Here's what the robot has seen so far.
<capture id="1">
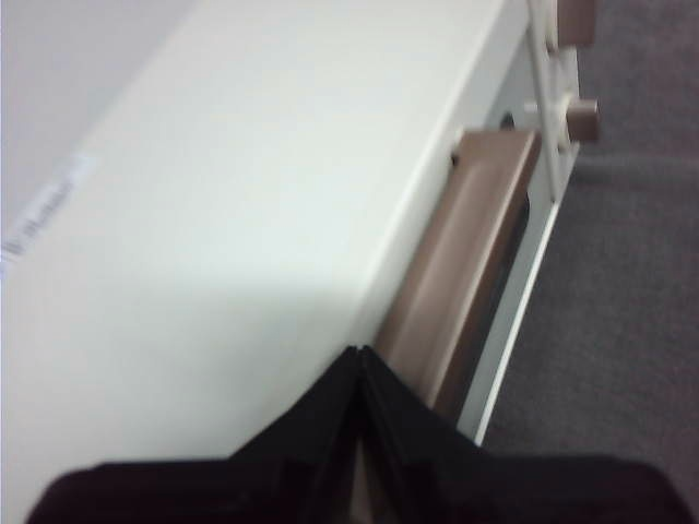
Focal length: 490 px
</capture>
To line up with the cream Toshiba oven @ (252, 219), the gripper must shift left.
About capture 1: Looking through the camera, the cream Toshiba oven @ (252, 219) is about 17 centimetres away.
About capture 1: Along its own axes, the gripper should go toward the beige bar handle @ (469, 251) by 3 centimetres right and 2 centimetres up.
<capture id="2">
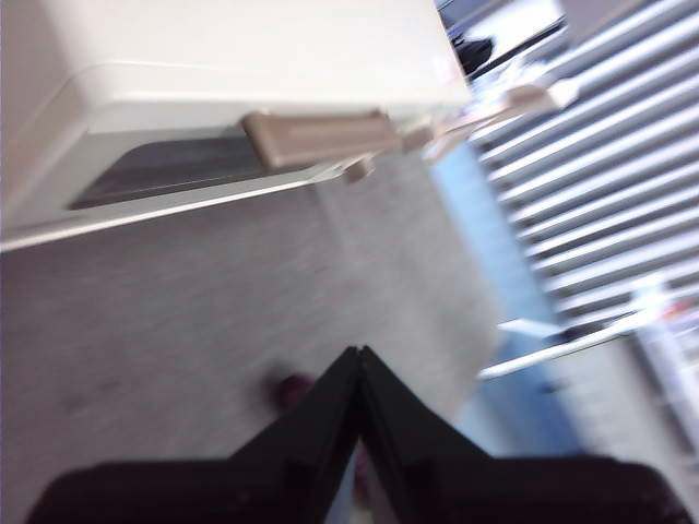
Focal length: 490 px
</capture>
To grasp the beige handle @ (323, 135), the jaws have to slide left.
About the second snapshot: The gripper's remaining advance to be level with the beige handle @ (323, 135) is 17 centimetres.
